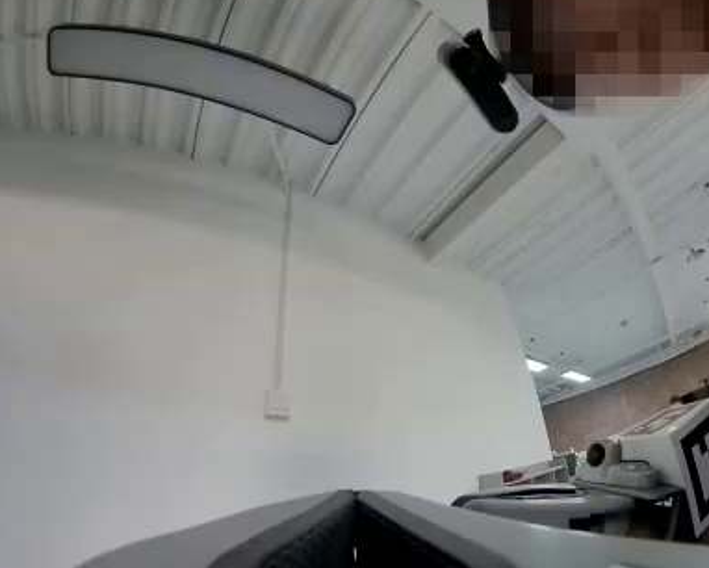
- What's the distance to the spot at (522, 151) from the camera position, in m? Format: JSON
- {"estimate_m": 1.563}
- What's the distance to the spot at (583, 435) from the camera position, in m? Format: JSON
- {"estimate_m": 4.249}
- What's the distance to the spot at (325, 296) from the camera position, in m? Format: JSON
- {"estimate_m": 1.332}
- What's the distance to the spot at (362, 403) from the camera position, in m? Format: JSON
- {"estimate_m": 1.063}
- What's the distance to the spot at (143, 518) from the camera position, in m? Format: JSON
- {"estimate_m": 0.479}
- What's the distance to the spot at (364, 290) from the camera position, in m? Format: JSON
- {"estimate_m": 1.491}
